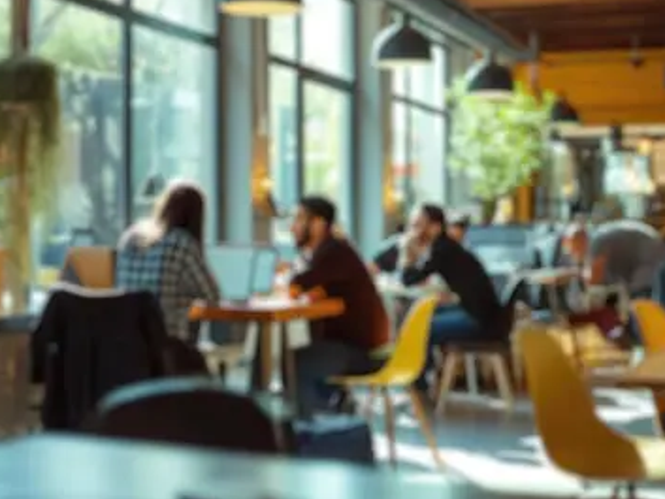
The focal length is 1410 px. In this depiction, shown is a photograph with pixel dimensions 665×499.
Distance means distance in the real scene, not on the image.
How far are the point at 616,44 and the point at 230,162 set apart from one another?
44.5ft

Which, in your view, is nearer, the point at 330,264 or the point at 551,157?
the point at 330,264

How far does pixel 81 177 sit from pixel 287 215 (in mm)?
2831

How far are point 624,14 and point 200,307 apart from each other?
554 inches

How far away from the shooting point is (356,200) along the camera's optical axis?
48.8ft

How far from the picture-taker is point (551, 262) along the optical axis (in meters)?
12.8

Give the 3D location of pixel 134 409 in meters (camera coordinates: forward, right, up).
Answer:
(2.37, -0.33, -0.27)

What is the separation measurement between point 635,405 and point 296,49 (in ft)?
17.5

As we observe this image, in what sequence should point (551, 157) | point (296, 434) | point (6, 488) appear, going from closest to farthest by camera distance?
point (6, 488) → point (296, 434) → point (551, 157)

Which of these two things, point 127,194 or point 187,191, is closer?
point 187,191

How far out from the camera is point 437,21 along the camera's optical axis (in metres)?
13.4

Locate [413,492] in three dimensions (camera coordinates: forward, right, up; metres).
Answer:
(1.97, 0.11, -0.34)

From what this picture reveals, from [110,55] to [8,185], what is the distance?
314 cm

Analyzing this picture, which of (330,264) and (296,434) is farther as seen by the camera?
(330,264)

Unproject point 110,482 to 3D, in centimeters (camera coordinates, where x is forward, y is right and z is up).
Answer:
(205, -32, -34)

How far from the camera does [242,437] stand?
7.75 ft

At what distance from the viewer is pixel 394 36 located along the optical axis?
1075 cm

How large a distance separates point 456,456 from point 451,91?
11.3 metres

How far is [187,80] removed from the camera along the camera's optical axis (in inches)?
431

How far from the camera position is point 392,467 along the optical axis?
6975 millimetres

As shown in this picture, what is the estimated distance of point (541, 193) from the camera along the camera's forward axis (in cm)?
2468

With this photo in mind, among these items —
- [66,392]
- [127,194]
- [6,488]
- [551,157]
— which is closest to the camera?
[6,488]

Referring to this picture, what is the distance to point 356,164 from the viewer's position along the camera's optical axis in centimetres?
1487
